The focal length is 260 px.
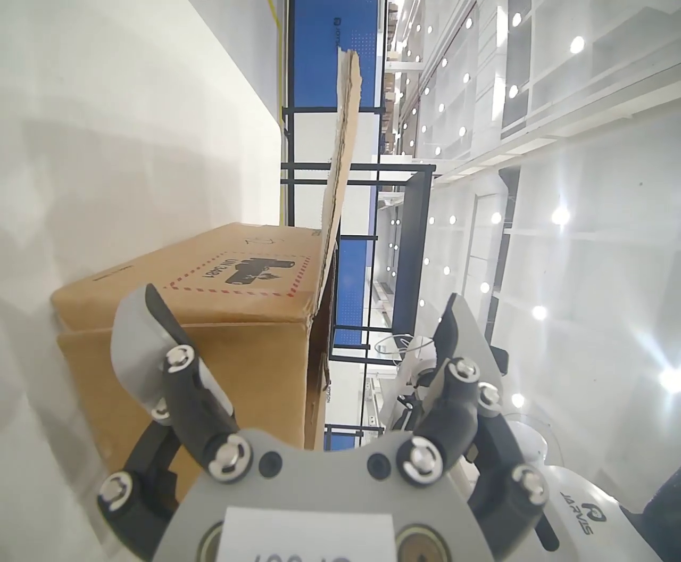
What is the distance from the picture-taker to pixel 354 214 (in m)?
2.988

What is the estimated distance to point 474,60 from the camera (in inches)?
194.75

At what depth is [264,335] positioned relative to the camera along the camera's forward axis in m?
0.134

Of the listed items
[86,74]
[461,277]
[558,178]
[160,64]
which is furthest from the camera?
[461,277]

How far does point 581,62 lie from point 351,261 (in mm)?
4463

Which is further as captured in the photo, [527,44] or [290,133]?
[527,44]

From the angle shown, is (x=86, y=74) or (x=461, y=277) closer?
(x=86, y=74)

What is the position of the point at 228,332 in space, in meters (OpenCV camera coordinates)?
(-0.050, 0.024, 0.132)

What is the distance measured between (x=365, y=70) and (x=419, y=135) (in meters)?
4.996

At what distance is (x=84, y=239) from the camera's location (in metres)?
0.159

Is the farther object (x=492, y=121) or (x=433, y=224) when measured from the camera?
(x=433, y=224)

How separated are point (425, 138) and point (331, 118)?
5190mm

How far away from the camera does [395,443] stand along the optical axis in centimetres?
6.1

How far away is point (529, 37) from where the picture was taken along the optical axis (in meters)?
3.854

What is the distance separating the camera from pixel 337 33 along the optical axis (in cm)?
248.6

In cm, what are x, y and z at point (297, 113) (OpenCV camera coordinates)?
(-30.1, -186.8, 270.5)

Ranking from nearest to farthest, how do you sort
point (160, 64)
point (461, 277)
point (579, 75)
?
1. point (160, 64)
2. point (579, 75)
3. point (461, 277)

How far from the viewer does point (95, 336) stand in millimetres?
135

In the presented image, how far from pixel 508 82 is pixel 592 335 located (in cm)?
468.1

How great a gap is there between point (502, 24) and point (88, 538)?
715.6 cm

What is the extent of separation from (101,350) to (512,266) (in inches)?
252.05

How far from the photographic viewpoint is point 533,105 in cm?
408.2

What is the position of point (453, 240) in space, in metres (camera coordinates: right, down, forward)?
(3.401, -1.190, 6.697)
